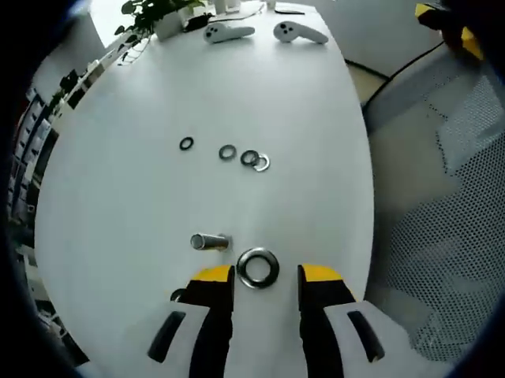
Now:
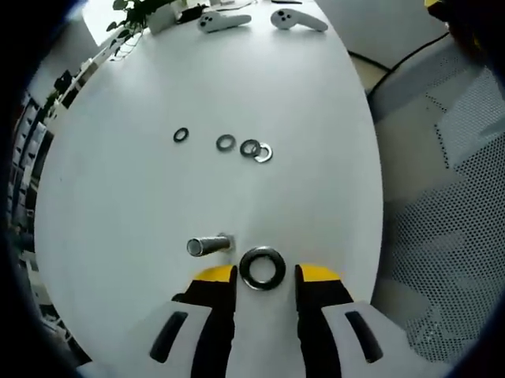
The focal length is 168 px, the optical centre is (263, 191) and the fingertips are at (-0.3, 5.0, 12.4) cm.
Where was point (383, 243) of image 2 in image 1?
[374, 250]
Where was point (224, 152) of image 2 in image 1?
[226, 161]
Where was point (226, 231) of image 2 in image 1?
[226, 232]
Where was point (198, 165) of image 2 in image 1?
[201, 172]
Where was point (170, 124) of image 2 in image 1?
[176, 131]
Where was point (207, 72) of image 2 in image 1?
[211, 82]
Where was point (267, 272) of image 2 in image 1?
[262, 272]
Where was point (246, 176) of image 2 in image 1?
[246, 184]
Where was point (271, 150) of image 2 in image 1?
[268, 160]
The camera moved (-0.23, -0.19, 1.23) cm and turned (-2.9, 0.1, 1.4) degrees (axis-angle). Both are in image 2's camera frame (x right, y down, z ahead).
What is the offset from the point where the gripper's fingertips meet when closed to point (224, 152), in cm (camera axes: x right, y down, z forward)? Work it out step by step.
Same point in image 1: (226, 161)
Lens distortion: small
Corrected for the turn = (226, 161) rotated by (2.9, -0.1, -1.4) degrees = (224, 153)
Disparity in y = 153 − 152 = 1 px, too small to triangulate
Estimated depth ≈ 15.2 cm
Right of the camera ≈ -3.7 cm
Down from the camera ≈ -3.7 cm
Offset = (right, down, depth) − fingertips = (-3.7, -3.7, 15.2) − (-0.3, 5.0, 12.4) = (-3.4, -8.7, 2.8) cm
Between the fingers? no
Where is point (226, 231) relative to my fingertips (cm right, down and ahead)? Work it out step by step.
Same point in image 1: (226, 232)
Lens distortion: small
Corrected for the turn = (226, 232) rotated by (2.9, -0.1, -1.4) degrees = (227, 224)
Disparity in y = 224 − 231 = -7 px, too small to triangulate
Estimated depth ≈ 13.3 cm
Right of the camera ≈ -3.0 cm
Down from the camera ≈ 3.3 cm
Offset = (right, down, depth) − fingertips = (-3.0, 3.3, 13.3) − (-0.3, 5.0, 12.4) = (-2.7, -1.7, 0.9) cm
Between the fingers? maybe
